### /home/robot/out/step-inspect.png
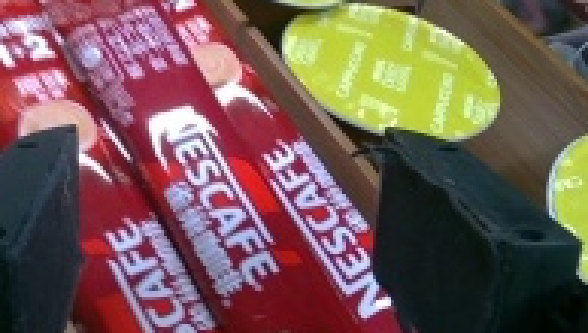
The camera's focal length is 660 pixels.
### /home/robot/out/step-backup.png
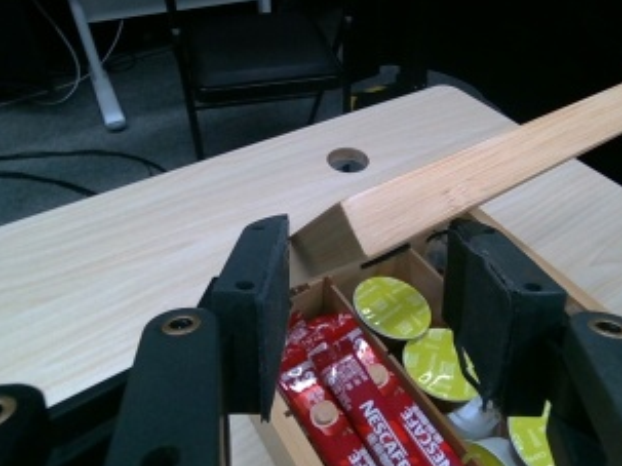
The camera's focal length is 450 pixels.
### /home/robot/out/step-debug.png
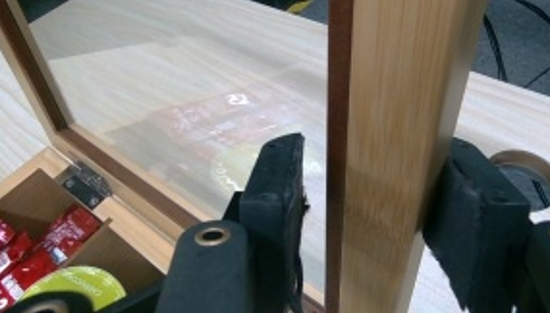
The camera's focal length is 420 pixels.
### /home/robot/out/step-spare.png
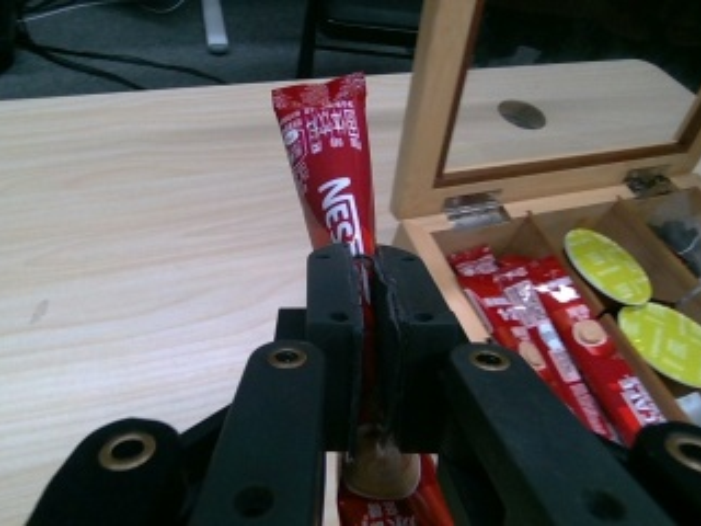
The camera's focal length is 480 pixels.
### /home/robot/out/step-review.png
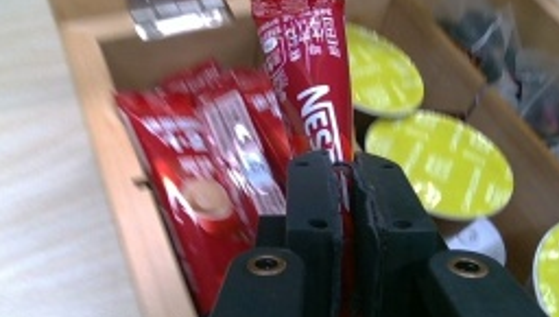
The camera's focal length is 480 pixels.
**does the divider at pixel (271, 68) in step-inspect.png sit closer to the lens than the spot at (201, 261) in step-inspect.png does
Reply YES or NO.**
NO.

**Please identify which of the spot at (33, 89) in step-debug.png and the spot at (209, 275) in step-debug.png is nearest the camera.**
spot at (209, 275) in step-debug.png

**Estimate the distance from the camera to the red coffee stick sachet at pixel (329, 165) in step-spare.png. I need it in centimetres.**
11.0

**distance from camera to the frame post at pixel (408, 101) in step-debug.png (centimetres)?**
6.7

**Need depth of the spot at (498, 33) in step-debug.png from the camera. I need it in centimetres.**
126.9

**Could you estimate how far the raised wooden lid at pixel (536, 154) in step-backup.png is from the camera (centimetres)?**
10.4

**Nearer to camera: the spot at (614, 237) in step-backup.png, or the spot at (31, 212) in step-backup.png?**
spot at (614, 237) in step-backup.png

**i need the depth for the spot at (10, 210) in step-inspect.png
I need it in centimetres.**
7.2

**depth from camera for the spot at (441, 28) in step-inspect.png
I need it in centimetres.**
20.0

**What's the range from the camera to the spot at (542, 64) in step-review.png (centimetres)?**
22.0

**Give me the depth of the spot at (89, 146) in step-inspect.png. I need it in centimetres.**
12.6

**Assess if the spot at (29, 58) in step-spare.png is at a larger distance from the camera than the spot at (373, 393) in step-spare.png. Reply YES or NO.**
YES.

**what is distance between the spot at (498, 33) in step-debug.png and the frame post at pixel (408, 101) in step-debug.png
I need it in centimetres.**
144.8

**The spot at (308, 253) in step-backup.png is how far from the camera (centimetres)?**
11.3

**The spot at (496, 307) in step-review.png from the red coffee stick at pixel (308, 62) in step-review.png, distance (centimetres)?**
6.8

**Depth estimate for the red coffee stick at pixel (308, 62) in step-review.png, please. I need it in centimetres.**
11.0

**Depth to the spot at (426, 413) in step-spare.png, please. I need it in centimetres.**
8.2

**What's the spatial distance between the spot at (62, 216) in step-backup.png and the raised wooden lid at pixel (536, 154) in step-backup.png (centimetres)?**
46.2

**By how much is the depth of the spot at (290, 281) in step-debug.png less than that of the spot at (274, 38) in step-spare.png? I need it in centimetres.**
167.8

